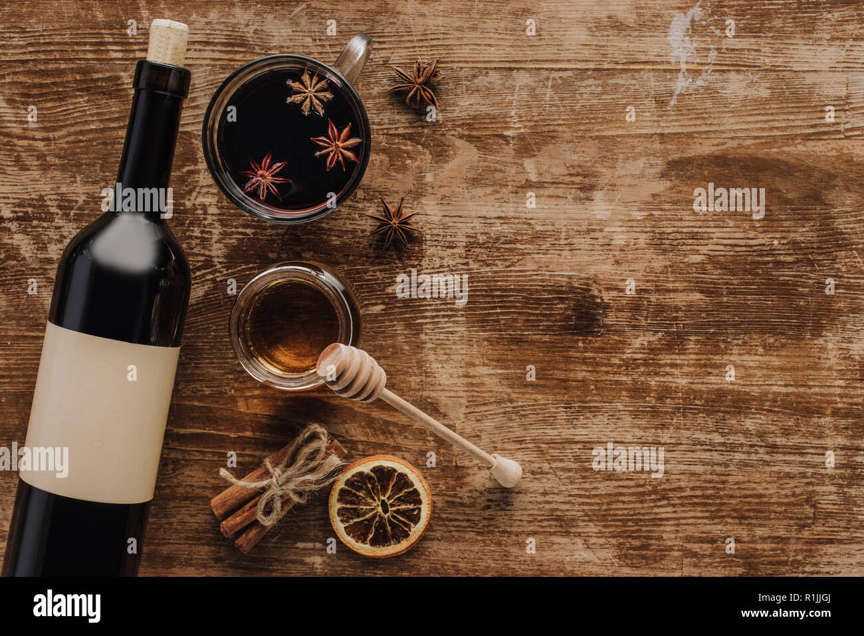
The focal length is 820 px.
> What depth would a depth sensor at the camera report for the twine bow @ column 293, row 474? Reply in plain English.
Roughly 0.480 meters.
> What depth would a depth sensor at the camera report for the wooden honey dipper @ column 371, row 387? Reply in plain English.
Roughly 0.445 meters.
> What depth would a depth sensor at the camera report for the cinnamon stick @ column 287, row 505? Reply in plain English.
Roughly 0.482 meters.
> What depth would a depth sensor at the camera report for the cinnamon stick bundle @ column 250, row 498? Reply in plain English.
Roughly 0.491 meters.
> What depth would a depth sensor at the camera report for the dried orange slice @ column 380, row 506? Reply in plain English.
Roughly 0.483 meters.
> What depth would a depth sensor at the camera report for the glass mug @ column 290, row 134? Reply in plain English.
Roughly 0.454 meters.
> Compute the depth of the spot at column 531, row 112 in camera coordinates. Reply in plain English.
That's 0.500 meters.
